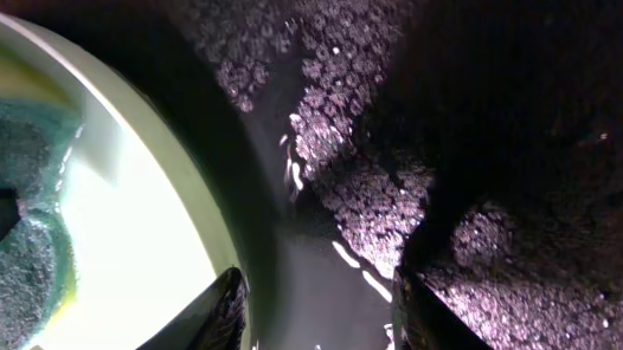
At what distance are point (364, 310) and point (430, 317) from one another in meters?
0.045

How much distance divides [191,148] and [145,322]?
73 mm

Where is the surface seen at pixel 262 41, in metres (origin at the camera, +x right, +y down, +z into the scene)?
(-0.012, -0.032, 0.092)

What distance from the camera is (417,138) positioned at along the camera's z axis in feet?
0.285

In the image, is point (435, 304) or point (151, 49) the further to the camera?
point (151, 49)

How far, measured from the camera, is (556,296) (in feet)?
0.290

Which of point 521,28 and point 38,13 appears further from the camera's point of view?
point 38,13

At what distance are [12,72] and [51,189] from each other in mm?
39

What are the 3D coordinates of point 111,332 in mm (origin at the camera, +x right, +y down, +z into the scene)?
(-79, 62, 153)

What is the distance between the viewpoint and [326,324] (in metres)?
0.119

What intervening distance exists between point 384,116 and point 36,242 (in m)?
0.129

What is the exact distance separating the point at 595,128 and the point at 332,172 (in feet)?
0.184

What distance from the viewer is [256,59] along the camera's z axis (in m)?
0.094

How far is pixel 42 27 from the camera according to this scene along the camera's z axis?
4.36 inches

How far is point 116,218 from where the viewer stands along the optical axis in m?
0.126

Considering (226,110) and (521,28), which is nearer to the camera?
(521,28)

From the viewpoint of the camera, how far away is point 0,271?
0.134m

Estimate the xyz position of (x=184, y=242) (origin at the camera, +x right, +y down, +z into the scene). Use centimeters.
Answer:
(-3.9, 2.1, 11.8)

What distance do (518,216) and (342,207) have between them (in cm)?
4.1

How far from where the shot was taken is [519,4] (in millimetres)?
70

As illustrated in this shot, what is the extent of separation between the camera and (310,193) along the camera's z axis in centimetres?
10.3
